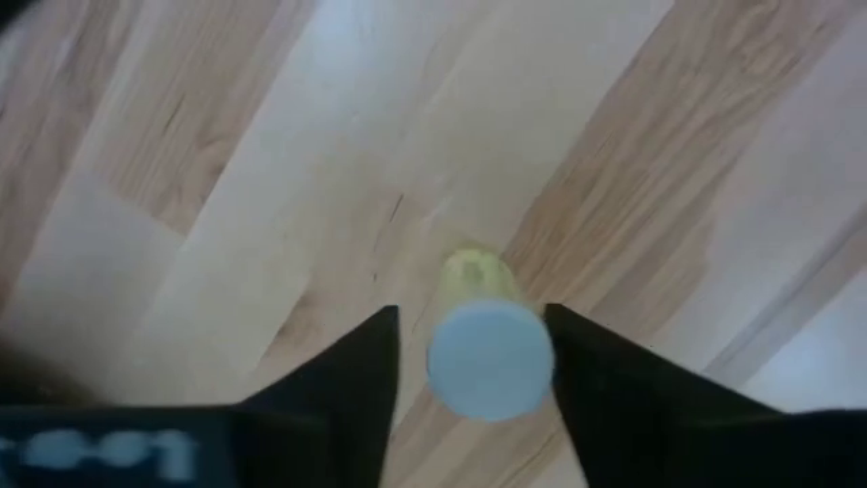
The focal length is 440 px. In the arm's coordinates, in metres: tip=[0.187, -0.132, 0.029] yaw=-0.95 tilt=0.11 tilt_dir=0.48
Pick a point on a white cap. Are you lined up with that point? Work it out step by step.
White cap: at (492, 350)
Where the gripper would land: (477, 325)
Gap right in the picture ≈ 0.000 m
Gap up in the picture ≈ 0.004 m
Picture right, in the arm's axes = (cos(yaw), sin(yaw)) = (cos(-0.95), sin(-0.95)) = (0.582, -0.813)
Picture up, in the arm's axes = (-sin(yaw), cos(yaw)) = (0.813, 0.582)
Move = gap right * picture right + gap up * picture up = 0.000 * (0.582, -0.813) + 0.004 * (0.813, 0.582) = (0.003, 0.002) m
Target = tip + move = (0.187, -0.132) + (0.003, 0.002) = (0.190, -0.130) m
Distance to move = sqrt(0.003^2 + 0.002^2) = 0.004 m
Lined up (within 0.02 m)? 0.004 < 0.02, so yes
